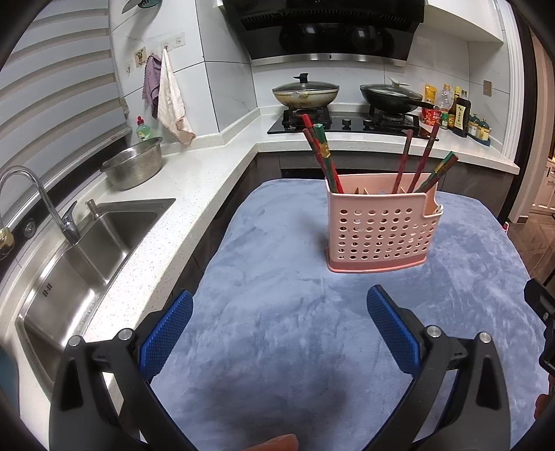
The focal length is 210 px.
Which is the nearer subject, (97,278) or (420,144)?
(97,278)

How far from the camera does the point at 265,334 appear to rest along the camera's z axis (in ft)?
0.874

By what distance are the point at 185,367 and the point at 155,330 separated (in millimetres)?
235

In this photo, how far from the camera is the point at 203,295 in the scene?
0.337m

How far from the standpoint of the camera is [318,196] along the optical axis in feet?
1.703

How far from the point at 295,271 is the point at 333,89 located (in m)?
0.844

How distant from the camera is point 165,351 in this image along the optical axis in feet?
0.238

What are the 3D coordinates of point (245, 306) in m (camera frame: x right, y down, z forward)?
(-0.050, 0.124, 0.306)

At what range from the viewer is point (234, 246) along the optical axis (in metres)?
0.419

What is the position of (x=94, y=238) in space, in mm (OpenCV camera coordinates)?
(-605, 43, 512)

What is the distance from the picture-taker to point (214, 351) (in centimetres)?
24.7

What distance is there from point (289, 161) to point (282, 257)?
517 mm

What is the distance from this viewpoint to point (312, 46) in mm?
818

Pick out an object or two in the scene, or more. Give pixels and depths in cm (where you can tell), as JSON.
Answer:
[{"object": "steel sink", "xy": [80, 250]}, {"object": "metal bowl", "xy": [133, 166], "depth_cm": 57.8}, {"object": "blue-grey cloth", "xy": [295, 329], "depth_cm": 26.8}, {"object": "pink perforated utensil holder", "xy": [381, 226], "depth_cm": 27.0}]

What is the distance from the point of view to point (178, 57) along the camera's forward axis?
555 mm

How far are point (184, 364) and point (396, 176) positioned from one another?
0.418m

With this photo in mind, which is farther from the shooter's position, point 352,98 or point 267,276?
point 352,98

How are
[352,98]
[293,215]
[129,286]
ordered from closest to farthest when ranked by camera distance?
[129,286] → [293,215] → [352,98]
